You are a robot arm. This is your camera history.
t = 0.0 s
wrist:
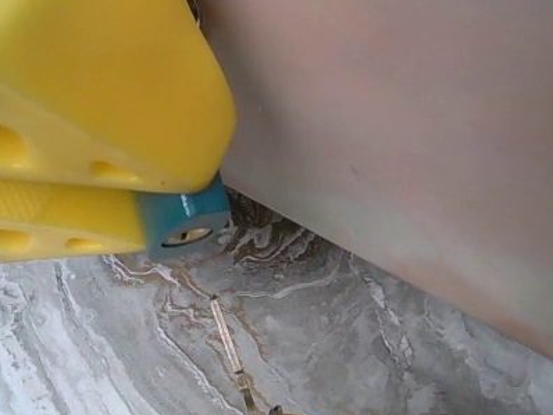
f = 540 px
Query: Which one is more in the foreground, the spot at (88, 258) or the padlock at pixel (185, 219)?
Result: padlock at pixel (185, 219)
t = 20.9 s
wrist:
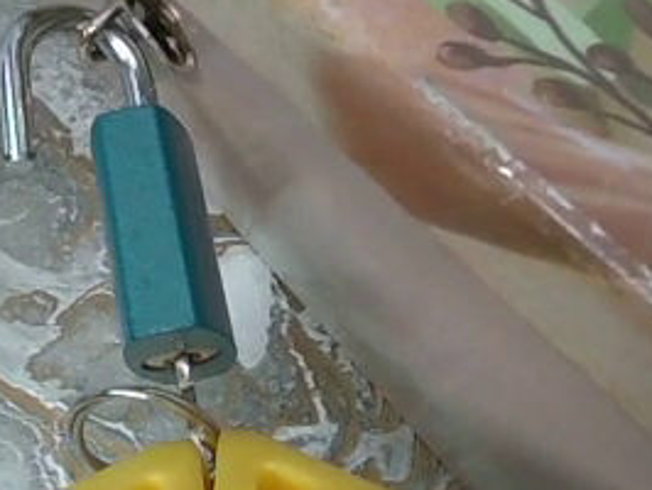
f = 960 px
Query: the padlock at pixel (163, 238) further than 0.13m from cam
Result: no
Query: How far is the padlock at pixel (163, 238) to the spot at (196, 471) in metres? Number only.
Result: 0.02
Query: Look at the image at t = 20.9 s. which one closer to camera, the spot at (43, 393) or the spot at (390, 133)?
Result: spot at (390, 133)
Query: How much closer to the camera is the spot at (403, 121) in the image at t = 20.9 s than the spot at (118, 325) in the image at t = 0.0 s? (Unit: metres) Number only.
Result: 0.08
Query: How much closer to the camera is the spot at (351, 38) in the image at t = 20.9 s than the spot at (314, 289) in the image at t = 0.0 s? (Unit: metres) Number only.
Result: 0.08
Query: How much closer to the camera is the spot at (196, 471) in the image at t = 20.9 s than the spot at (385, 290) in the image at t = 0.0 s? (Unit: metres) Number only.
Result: 0.07
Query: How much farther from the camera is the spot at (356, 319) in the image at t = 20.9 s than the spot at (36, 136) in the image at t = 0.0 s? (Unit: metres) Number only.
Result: 0.07
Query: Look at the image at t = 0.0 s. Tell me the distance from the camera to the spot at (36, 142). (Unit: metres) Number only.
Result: 0.06
